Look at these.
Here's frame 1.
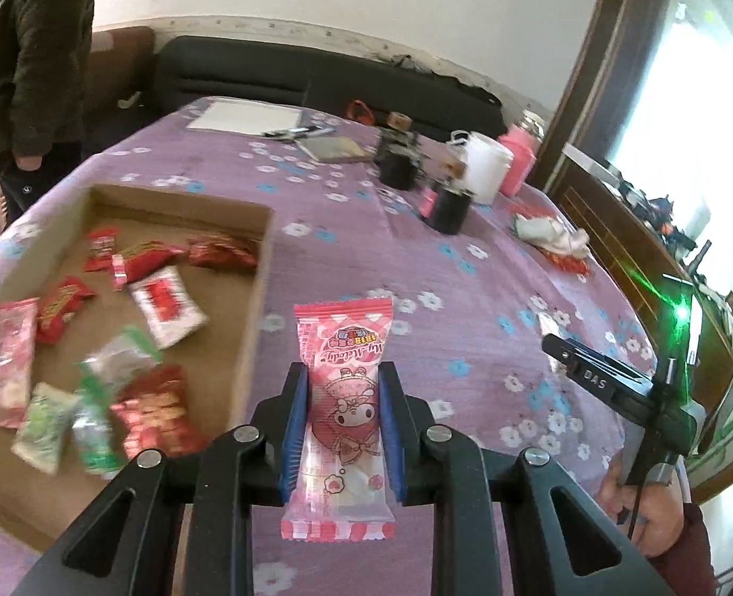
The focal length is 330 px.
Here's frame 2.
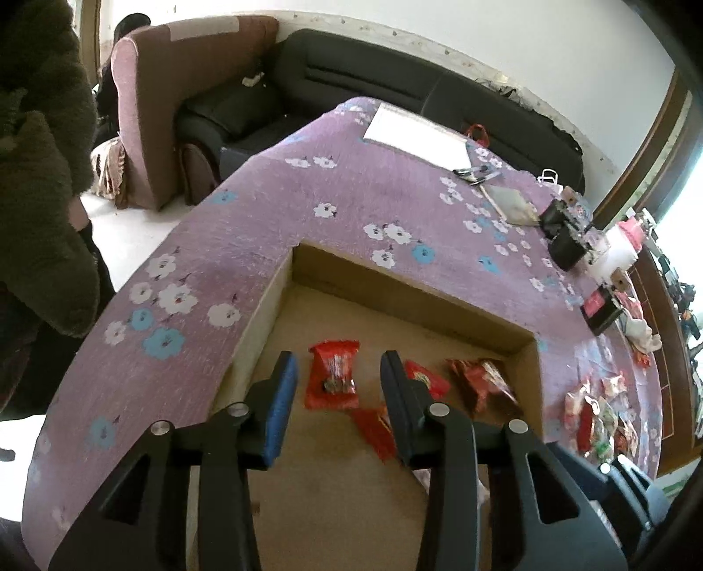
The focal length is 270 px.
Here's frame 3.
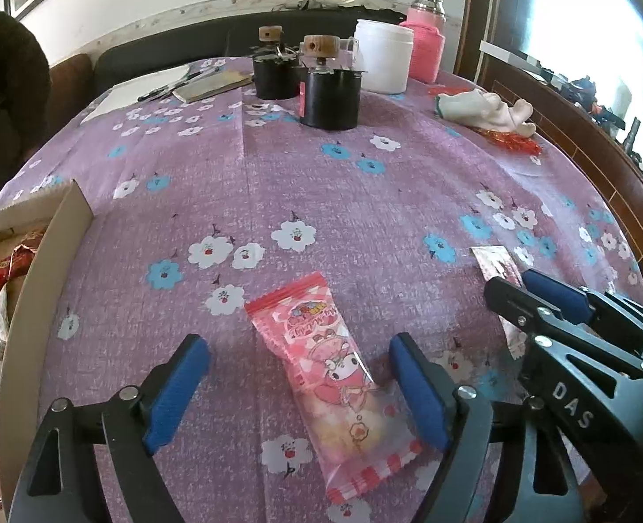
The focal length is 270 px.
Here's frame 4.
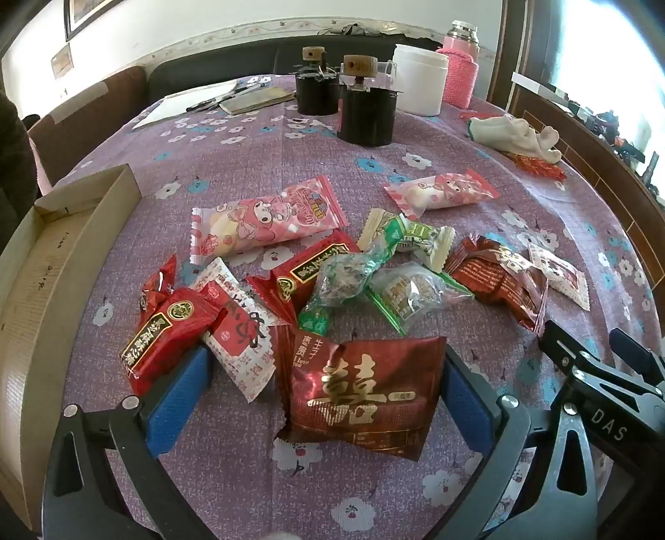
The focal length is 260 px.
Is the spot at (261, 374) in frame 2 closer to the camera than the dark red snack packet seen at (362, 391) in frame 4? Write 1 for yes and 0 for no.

0

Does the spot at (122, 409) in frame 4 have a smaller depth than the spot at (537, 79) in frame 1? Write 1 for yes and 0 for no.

1

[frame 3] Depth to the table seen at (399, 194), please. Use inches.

7.2 inches

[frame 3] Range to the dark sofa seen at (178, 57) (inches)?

36.3 inches

